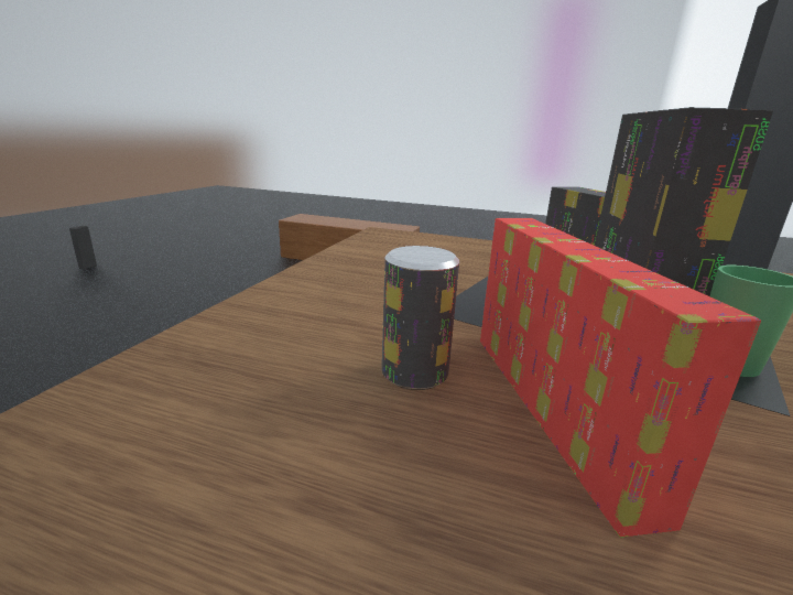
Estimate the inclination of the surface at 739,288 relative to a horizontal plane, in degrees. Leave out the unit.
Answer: 89
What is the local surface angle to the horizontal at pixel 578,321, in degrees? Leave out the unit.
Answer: 90
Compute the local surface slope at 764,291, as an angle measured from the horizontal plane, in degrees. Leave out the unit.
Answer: 90
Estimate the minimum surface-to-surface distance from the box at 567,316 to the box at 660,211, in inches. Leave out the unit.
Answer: 5.8
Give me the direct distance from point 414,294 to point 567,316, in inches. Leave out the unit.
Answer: 4.7
